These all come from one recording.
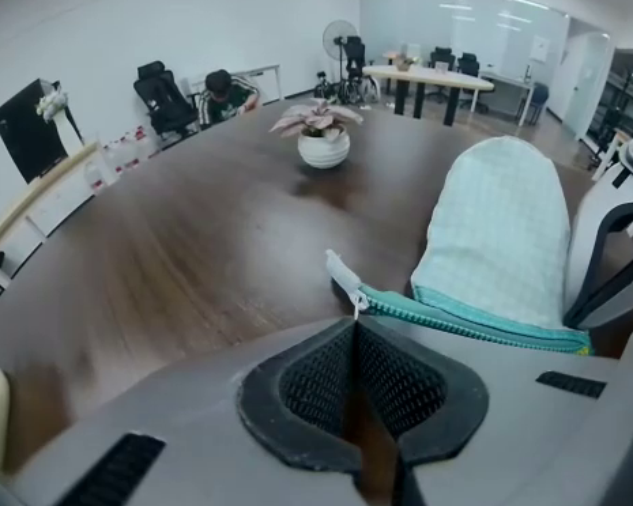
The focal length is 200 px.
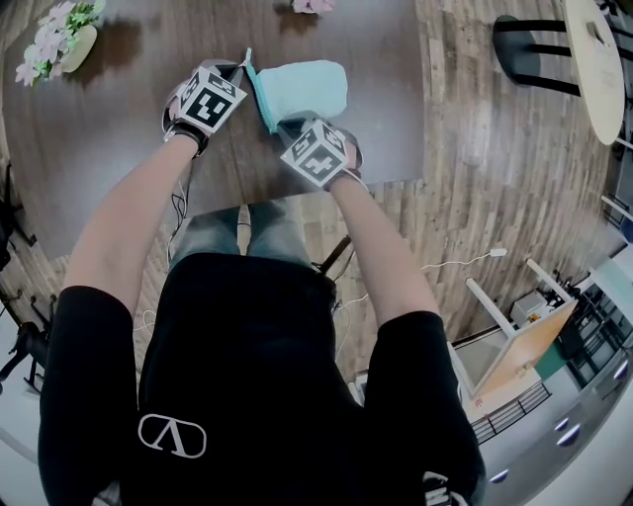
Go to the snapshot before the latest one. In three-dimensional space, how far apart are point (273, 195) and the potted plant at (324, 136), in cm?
Approximately 8.4 cm
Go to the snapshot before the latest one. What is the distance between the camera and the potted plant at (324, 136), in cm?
Approximately 19.8 cm
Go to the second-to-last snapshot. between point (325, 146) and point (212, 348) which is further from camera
Point (325, 146)
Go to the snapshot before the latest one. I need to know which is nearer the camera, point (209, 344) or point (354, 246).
Point (209, 344)
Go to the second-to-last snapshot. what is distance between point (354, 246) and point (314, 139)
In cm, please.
Approximately 13.1 cm
